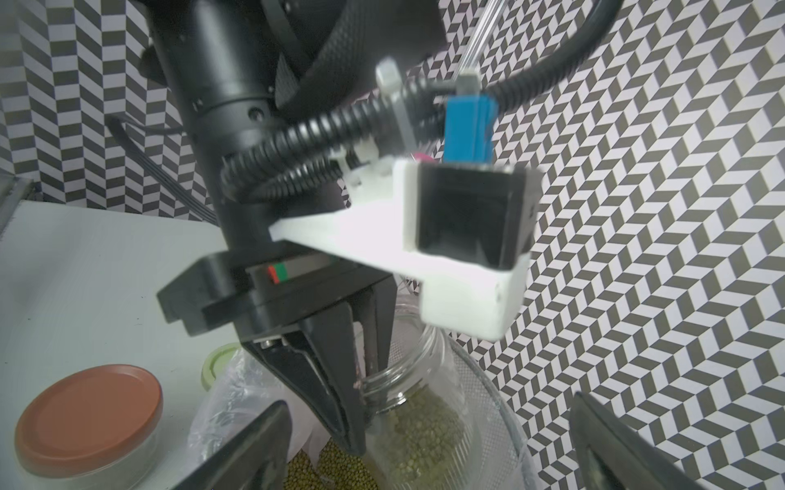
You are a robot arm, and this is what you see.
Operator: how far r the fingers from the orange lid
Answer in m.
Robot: 0.335
